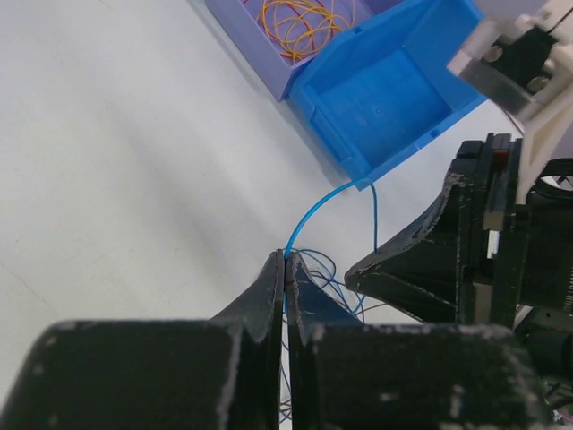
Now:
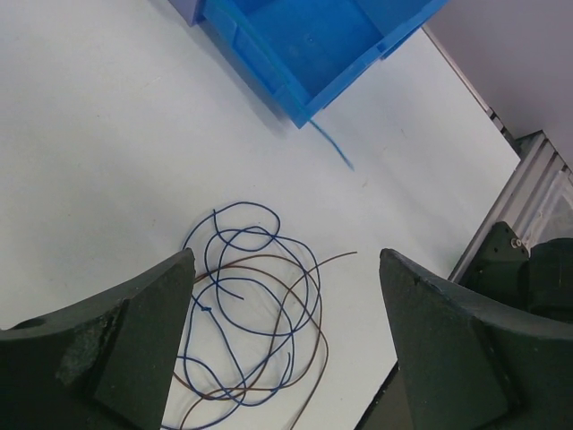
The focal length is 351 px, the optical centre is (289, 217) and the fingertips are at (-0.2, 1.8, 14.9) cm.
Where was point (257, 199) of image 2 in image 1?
[319, 247]
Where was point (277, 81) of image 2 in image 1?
[344, 153]
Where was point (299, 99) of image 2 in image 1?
[361, 170]
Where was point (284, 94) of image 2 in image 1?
[349, 163]
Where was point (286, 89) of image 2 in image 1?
[350, 160]
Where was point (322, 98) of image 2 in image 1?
[381, 170]
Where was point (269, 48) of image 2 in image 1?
[339, 127]
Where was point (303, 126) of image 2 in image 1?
[362, 190]
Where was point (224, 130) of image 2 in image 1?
[297, 188]
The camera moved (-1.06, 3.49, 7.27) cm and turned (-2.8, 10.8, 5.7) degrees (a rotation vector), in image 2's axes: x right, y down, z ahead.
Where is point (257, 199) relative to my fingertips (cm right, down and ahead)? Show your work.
In image 1: (319, 247)
Lens distortion: small
With the camera's turn undone = (319, 247) rotated by (2.8, -10.8, -5.7) degrees = (255, 230)
Shift in y = 230 - 199 = 31 px
Pixels from centre = 230 - 217 = 13 px
Depth = (focal length × move down - pixels from centre × move ahead) / shift = (351 × 3.49 - 13 × 7.27) / 31 = (1224.99 - 94.51) / 31 = 1130.48 / 31 = 36.5 cm
Right of the camera = (x - centre x) × depth / focal length = (257 - 289) × 36.5 / 351 = -3.3 cm
Down from the camera = (y - centre y) × depth / focal length = (199 - 217) × 36.5 / 351 = -1.9 cm
Offset = (right, down, depth) - fingertips = (-3.3, -1.9, 36.5) - (-0.2, 1.8, 14.9) = (-3.1, -3.7, 21.6) cm
Between the fingers? no
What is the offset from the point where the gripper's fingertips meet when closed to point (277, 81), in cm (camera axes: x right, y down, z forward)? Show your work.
In image 1: (344, 153)
Lens distortion: small
With the camera's turn undone = (344, 153) rotated by (2.8, -10.8, -5.7) degrees = (270, 134)
Shift in y = 134 - 81 = 53 px
Pixels from centre = 134 - 217 = -83 px
Depth = (focal length × move down - pixels from centre × move ahead) / shift = (351 × 3.49 - (-83) × 7.27) / 53 = (1224.99 - (-603.41)) / 53 = 1828.4 / 53 = 34.5 cm
Right of the camera = (x - centre x) × depth / focal length = (277 - 289) × 34.5 / 351 = -1.2 cm
Down from the camera = (y - centre y) × depth / focal length = (81 - 217) × 34.5 / 351 = -13.4 cm
Offset = (right, down, depth) - fingertips = (-1.2, -13.4, 34.5) - (-0.2, 1.8, 14.9) = (-1.0, -15.2, 19.6) cm
Between the fingers? no
